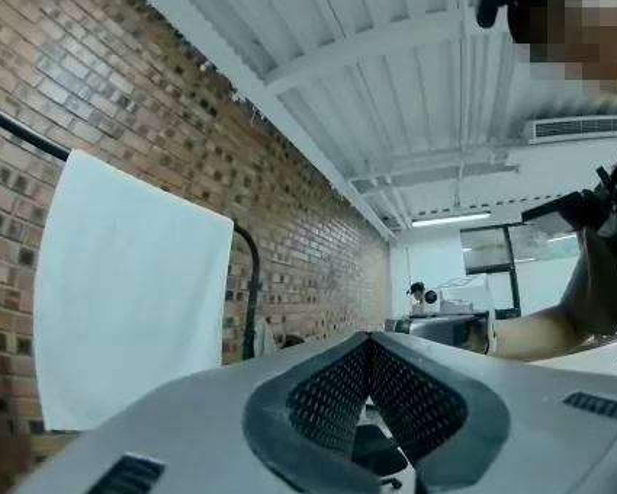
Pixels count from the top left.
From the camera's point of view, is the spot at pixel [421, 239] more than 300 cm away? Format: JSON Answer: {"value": true}
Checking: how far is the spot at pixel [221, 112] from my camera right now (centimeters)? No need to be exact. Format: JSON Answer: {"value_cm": 106}
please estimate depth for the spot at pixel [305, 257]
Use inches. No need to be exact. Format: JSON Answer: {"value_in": 66}
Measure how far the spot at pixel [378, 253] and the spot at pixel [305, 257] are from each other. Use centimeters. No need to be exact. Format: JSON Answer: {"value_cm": 208}
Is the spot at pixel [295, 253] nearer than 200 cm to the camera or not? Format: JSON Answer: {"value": true}
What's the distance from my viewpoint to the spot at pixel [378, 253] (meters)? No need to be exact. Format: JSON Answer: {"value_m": 3.41}
